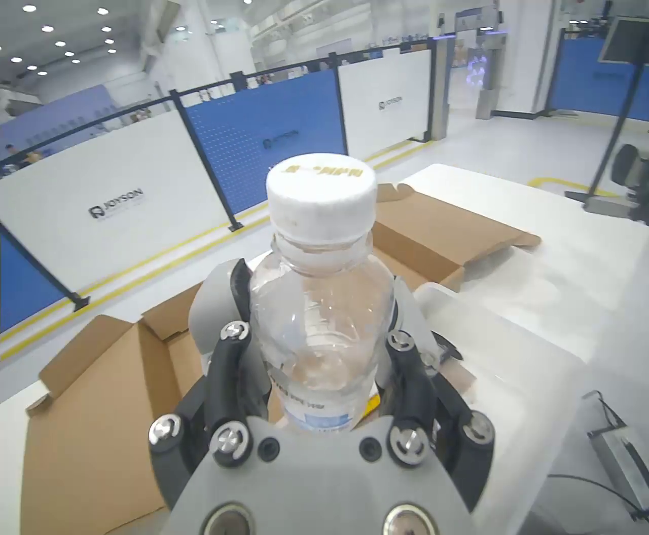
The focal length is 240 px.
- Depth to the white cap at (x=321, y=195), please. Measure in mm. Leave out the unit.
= 73
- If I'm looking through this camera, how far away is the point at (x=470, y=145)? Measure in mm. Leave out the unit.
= 2874
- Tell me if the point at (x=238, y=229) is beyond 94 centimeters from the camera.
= yes
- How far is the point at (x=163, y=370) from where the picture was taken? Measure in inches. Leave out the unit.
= 15.2
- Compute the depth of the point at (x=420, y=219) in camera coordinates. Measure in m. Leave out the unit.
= 0.552
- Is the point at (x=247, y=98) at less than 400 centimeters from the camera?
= yes
